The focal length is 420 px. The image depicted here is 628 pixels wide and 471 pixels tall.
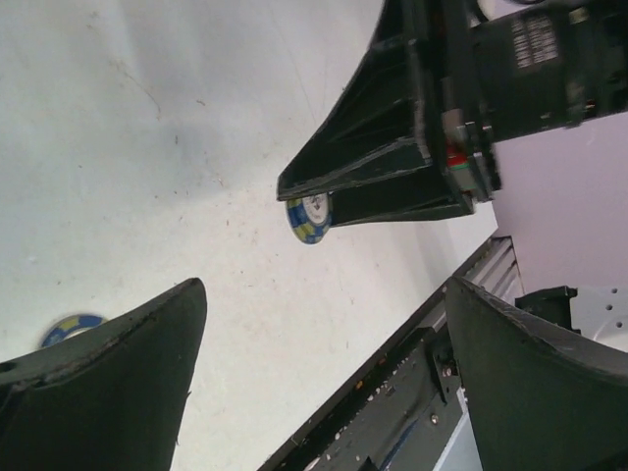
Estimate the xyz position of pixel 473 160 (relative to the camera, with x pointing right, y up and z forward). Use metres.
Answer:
(0.068, 0.032, 0.178)

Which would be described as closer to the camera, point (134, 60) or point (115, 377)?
point (115, 377)

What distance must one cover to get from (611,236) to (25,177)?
0.771m

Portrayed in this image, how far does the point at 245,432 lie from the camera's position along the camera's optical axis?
0.274 metres

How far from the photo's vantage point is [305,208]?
0.721ft

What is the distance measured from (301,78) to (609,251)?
1.955 feet

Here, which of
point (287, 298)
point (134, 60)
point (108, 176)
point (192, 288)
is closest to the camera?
point (192, 288)

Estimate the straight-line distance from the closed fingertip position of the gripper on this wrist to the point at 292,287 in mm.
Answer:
183

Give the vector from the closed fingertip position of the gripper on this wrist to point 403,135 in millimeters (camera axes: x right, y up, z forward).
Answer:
(37, 64, 41)

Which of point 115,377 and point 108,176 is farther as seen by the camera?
point 108,176

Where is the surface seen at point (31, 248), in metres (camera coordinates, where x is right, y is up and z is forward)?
(-0.134, -0.006, 0.203)

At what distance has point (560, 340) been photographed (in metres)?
0.087

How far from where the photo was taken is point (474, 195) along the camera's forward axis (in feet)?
0.688

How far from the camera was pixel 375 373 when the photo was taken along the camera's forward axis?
39.0cm

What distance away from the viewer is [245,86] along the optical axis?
32.9 cm

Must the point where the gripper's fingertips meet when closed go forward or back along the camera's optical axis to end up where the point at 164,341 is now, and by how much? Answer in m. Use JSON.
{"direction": "back", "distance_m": 0.036}

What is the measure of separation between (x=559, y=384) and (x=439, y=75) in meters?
0.143

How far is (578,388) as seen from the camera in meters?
0.068

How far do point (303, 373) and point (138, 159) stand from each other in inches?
7.55

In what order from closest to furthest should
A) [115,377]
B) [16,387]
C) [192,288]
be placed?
[16,387] < [115,377] < [192,288]

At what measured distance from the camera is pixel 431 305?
50.0cm

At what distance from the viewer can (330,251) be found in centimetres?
37.2

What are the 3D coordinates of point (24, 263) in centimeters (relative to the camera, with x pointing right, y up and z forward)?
(-13.5, -1.3, 20.0)

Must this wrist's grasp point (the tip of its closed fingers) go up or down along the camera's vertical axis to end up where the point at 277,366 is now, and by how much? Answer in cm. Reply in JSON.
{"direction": "down", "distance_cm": 7.6}

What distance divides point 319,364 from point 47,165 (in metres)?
0.230

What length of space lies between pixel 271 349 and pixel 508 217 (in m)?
0.602

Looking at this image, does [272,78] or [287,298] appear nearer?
[287,298]
